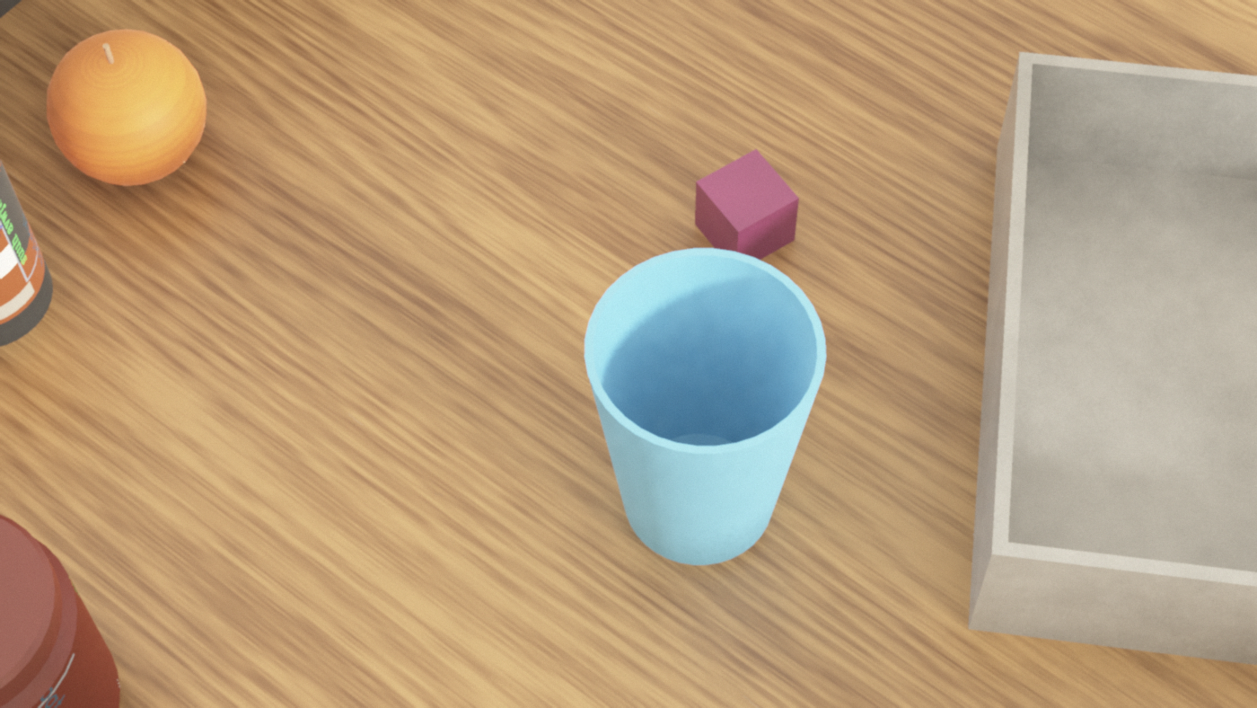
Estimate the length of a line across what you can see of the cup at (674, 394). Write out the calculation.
Actual size ≈ 7.9 cm
Edge pixels: (585, 362), (798, 440)
Size in the image = √((798 - 585)² + (440 - 362)²) = 227 px
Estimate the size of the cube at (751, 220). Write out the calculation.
Actual size ≈ 4.2 cm
Edge pixels: (722, 167), (770, 253)
Size in the image = √((770 - 722)² + (253 - 167)²) = 98 px
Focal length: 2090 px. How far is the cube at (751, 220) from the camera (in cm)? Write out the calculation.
Distance from the camera = focal length · actual size / size in the image = 2090 · 4.2 / 98 = 89.6 cm
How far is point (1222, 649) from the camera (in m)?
0.781
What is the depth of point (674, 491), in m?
0.746
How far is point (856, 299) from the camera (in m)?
0.876
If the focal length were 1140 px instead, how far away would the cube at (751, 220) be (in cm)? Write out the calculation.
Distance from the camera = focal length · actual size / size in the image = 1140 · 4.2 / 98 = 48.9 cm
